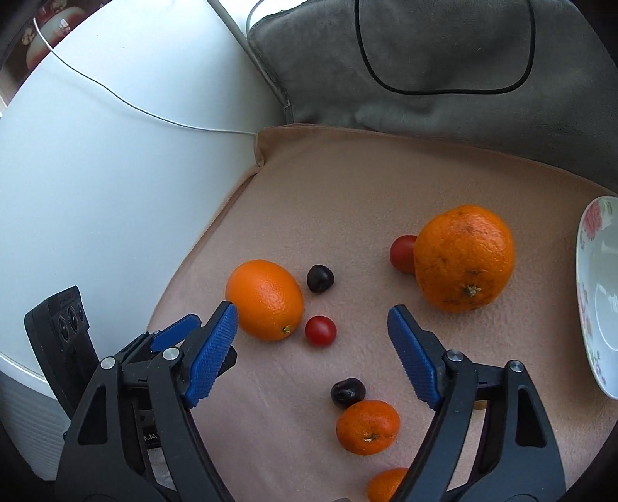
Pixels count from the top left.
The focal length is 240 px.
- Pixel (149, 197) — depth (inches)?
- 9.9 in
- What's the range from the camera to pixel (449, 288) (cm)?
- 11.7 cm
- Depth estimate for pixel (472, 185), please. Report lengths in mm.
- 184 mm
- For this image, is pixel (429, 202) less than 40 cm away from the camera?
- Yes
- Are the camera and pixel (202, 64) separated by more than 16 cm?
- Yes
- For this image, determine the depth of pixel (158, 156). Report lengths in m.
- 0.243 m
